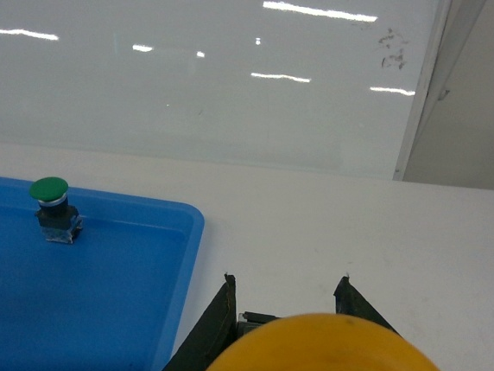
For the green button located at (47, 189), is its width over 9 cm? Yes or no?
no

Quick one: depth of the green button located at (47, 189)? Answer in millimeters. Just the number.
369

